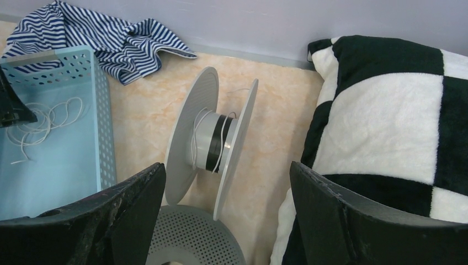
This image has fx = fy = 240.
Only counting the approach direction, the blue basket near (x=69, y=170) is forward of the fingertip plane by 0.140 m.
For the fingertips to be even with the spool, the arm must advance 0.153 m.
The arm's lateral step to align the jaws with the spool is 0.039 m to the left.
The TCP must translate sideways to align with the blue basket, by 0.286 m to the left.
